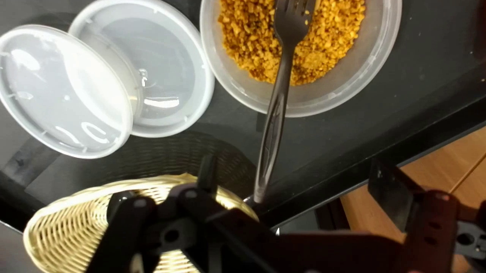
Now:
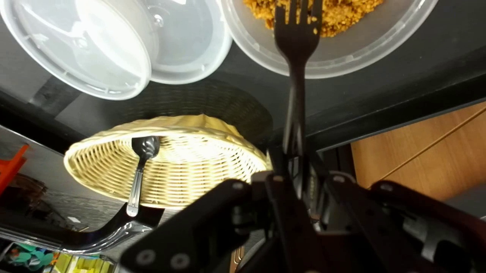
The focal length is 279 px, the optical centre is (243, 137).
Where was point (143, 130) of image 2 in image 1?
[117, 185]
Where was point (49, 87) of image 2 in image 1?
[25, 151]
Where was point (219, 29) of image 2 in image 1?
[201, 78]
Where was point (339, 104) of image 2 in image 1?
[326, 153]
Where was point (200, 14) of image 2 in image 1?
[183, 65]
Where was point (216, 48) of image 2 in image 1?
[198, 98]
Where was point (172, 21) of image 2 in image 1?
[156, 74]
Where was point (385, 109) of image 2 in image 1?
[374, 154]
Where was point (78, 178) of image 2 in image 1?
[37, 261]
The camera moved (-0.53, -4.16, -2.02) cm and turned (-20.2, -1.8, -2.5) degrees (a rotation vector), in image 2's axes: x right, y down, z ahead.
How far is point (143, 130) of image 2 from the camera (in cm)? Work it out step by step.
In image 1: (117, 185)
Lens distortion: small
Corrected for the turn = (117, 185) rotated by (20.2, 1.8, 2.5) degrees = (127, 80)
Shift in y = 80 − 130 = -50 px
Pixels from centre = 80 − 137 = -57 px
Depth = (focal length × move down − pixels from centre × move ahead) / shift = (279 × (-4.16) − (-57) × (-2.02)) / (-50) = (-1160.64 − 115.14) / (-50) = -1275.78 / (-50) = 25.5 cm
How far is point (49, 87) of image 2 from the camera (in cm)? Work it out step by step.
In image 1: (25, 151)
Lens distortion: small
Corrected for the turn = (25, 151) rotated by (20.2, 1.8, 2.5) degrees = (30, 41)
Shift in y = 41 − 87 = -46 px
Pixels from centre = 41 − 137 = -96 px
Depth = (focal length × move down − pixels from centre × move ahead) / shift = (279 × (-4.16) − (-96) × (-2.02)) / (-46) = (-1160.64 − 193.92) / (-46) = -1354.56 / (-46) = 29.4 cm
